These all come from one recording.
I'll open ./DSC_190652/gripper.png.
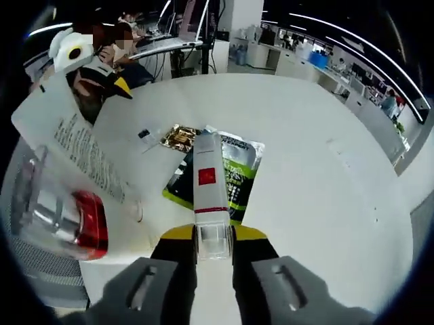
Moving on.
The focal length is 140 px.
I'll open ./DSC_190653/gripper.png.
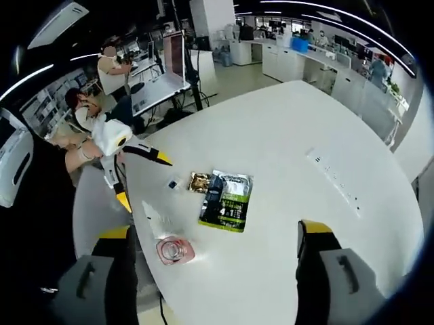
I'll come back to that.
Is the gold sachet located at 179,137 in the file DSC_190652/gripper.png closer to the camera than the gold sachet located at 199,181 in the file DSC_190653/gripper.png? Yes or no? yes
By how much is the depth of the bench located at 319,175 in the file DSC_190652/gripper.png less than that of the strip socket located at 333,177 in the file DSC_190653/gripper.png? 112 mm
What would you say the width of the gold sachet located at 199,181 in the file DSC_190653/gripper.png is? 54 mm
